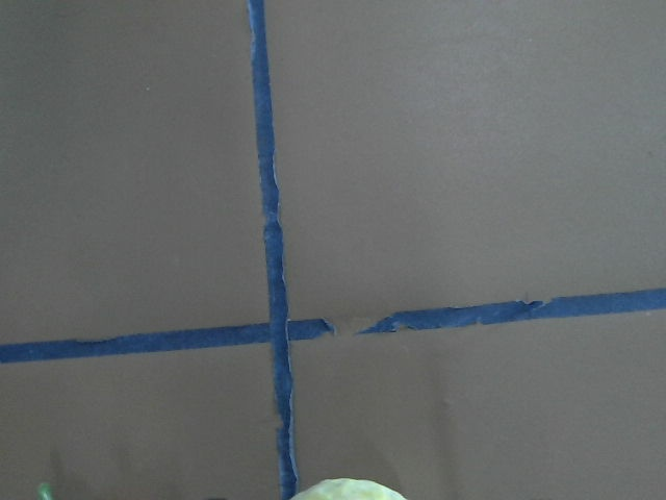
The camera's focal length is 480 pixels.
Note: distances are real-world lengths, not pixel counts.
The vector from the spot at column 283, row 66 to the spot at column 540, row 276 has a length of 18.3 centimetres.
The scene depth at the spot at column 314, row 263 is 25.5 centimetres.
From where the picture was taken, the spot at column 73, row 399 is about 25.1 centimetres away.
